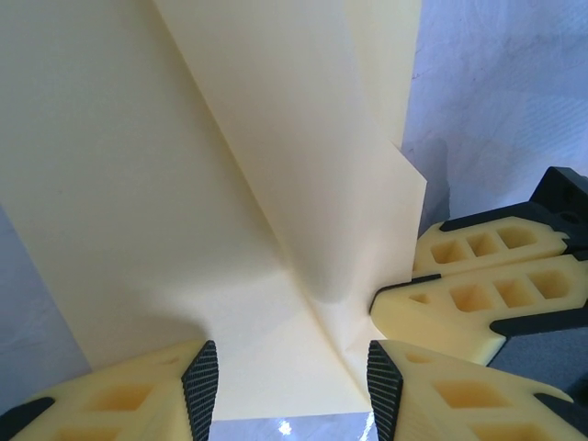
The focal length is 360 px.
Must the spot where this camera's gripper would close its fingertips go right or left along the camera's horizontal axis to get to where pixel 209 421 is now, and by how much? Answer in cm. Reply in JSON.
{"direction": "left", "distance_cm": 2.0}

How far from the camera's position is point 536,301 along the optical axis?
103mm

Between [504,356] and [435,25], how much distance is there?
98 millimetres

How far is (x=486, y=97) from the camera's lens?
0.141 metres

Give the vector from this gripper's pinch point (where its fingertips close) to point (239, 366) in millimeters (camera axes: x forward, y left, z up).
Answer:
(12, 15, -7)

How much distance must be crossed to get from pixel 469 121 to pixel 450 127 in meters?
0.015

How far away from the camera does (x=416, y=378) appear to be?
6.8 cm

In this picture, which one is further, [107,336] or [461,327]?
[461,327]

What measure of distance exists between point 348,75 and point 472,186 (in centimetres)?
10.5

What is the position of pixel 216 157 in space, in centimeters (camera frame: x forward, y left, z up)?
(7.5, 1.5, 1.3)

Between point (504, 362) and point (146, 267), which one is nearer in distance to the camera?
point (146, 267)

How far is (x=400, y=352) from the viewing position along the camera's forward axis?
0.260ft

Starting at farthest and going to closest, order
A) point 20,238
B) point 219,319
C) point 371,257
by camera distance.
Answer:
point 371,257 > point 219,319 > point 20,238

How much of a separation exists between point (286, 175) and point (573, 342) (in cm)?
9.1

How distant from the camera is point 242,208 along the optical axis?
8.4 cm

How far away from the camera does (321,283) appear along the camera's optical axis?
0.360 feet

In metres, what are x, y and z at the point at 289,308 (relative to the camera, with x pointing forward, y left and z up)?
(0.110, 0.000, -0.026)

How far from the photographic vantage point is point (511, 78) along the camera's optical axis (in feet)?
0.488

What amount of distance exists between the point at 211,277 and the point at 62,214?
0.117 feet

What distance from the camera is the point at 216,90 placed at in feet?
0.226

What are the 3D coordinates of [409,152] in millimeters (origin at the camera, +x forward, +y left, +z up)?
(120, -40, 23)

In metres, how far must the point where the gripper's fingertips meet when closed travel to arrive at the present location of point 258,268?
0.025

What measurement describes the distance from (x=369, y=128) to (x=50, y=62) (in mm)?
74

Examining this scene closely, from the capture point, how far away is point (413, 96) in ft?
0.361

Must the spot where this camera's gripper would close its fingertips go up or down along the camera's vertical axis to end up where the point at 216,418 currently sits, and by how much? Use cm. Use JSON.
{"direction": "down", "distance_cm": 2.3}

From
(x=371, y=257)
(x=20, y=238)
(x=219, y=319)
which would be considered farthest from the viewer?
(x=371, y=257)
